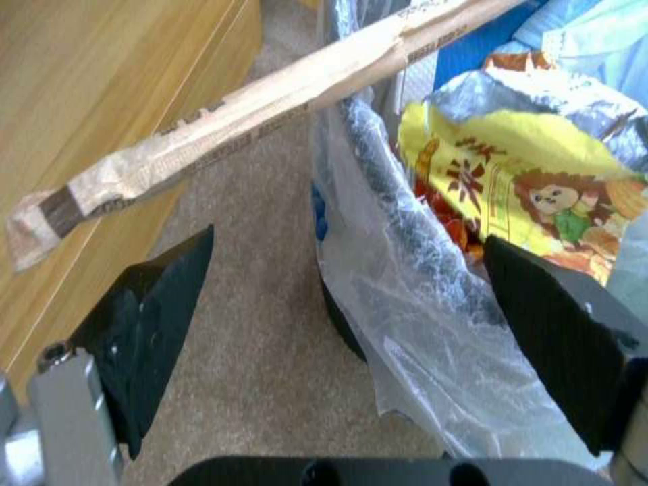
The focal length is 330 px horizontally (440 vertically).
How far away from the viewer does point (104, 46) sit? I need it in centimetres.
Around 32.4 centimetres.
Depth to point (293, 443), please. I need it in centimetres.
About 32.2 centimetres from the camera.
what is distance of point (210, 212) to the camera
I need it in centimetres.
I'd estimate 38.2 centimetres.
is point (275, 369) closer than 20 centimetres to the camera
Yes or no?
no
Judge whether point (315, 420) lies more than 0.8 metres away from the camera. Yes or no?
no
